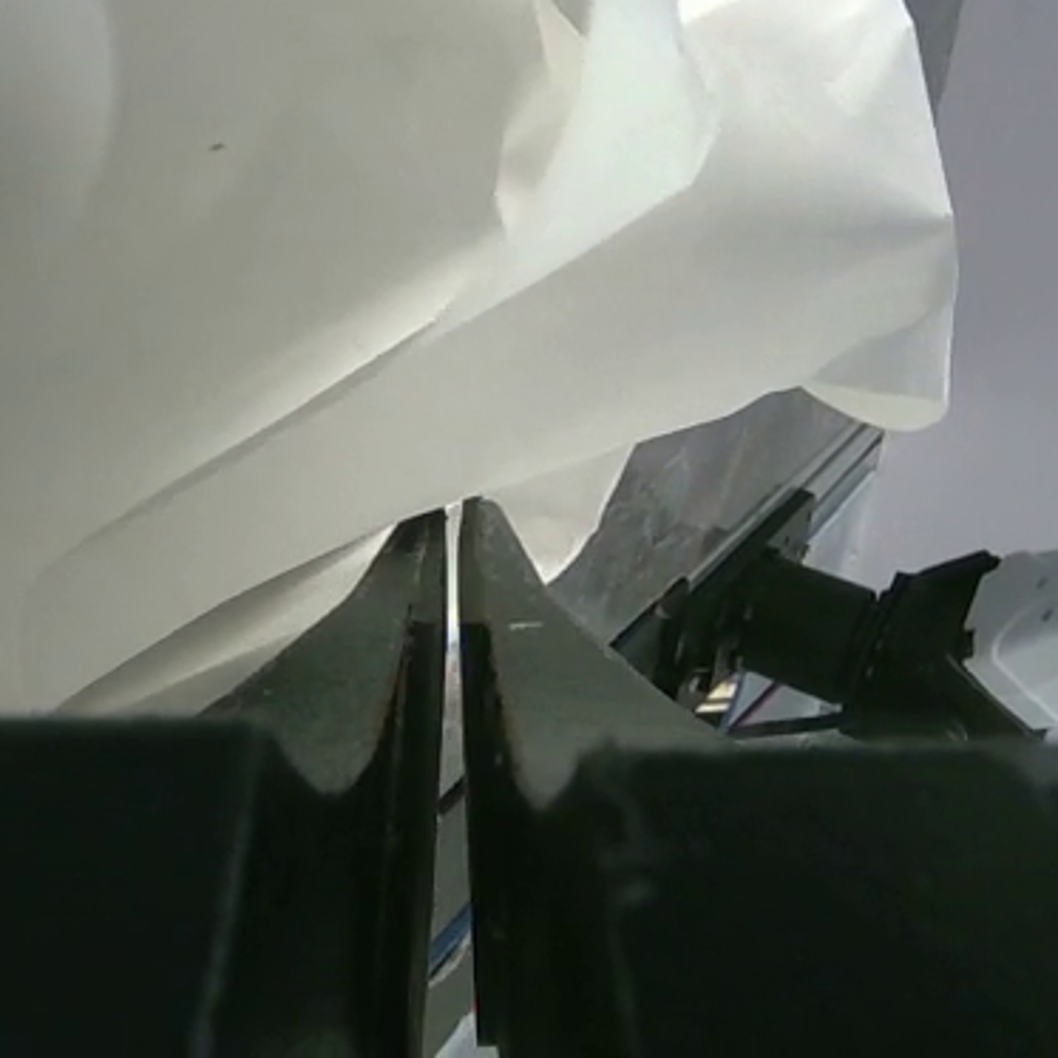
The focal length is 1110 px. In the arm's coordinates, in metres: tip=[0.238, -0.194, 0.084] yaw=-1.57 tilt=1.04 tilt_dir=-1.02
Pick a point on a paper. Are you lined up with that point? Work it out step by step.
Paper: at (151, 148)
Going straight down, the gripper lands at: (66, 383)
Gap right in the image: about 0.024 m
Gap up in the image: about 0.036 m
Image right, in the arm's axes = (cos(yaw), sin(yaw)) = (cos(-1.57), sin(-1.57)) = (0.001, -1.000)
Image up, in the arm's axes = (-sin(yaw), cos(yaw)) = (1.000, 0.001)
Move = gap right * image right + gap up * image up = 0.024 * (0.001, -1.000) + 0.036 * (1.000, 0.001) = (0.036, -0.024) m
Target = tip + move = (0.238, -0.194) + (0.036, -0.024) = (0.274, -0.218) m
Length of the move = sqrt(0.036^2 + (-0.024)^2) = 0.043 m
Lined up (within 0.02 m)? 0.043 >= 0.02, so no
